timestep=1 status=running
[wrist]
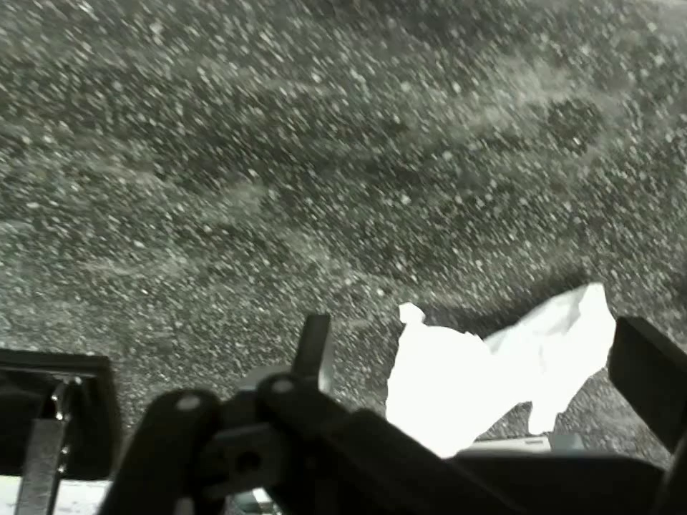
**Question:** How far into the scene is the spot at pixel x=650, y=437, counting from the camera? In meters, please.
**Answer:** 0.454

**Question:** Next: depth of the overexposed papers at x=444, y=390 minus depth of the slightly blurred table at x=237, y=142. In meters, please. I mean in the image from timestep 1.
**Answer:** 0.049

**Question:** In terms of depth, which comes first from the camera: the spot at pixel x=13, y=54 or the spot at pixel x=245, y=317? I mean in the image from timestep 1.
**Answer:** spot at pixel x=13, y=54

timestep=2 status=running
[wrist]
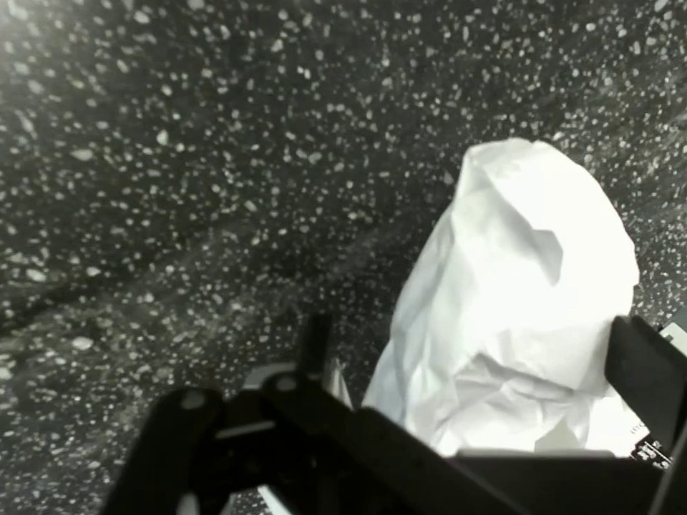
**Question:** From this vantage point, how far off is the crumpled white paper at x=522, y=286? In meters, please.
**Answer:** 0.141

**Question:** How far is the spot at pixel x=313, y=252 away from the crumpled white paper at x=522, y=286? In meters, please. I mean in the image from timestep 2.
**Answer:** 0.064

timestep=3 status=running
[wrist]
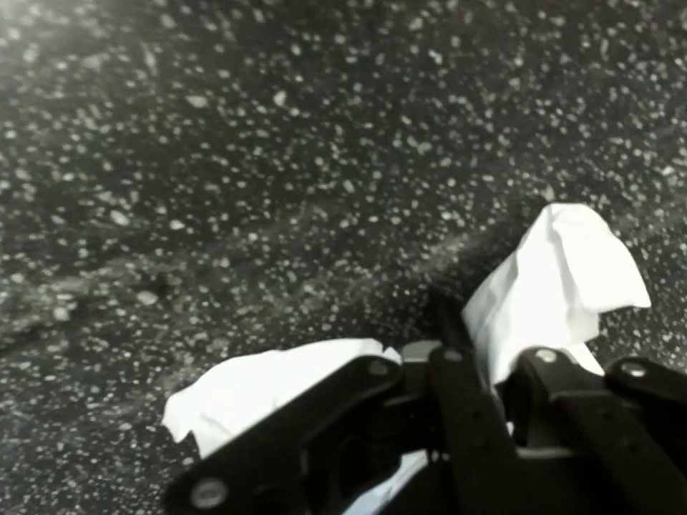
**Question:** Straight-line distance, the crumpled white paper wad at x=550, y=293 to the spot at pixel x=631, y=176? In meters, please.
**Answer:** 0.047

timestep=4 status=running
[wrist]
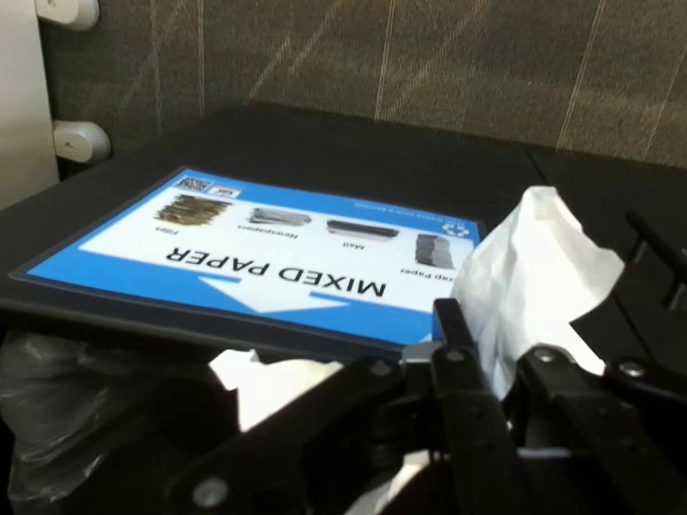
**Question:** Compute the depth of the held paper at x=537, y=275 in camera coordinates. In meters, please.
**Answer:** 0.132

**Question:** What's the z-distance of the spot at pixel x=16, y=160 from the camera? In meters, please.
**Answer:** 0.882

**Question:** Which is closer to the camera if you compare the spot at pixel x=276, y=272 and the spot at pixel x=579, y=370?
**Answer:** spot at pixel x=579, y=370

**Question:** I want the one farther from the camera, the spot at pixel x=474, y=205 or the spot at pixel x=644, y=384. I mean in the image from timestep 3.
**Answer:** spot at pixel x=474, y=205

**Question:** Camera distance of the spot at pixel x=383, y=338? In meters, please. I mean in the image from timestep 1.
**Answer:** 0.390

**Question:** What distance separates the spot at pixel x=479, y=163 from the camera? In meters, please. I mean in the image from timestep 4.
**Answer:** 0.681

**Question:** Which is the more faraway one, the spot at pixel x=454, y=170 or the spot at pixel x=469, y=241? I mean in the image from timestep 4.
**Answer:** spot at pixel x=454, y=170

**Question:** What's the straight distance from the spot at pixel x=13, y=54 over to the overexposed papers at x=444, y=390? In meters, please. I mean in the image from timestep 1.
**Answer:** 0.315

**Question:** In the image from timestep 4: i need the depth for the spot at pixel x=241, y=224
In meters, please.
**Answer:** 0.411

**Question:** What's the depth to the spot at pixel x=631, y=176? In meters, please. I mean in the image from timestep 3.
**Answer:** 0.153

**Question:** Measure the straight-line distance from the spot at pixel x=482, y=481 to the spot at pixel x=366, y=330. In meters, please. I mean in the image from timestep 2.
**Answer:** 0.109

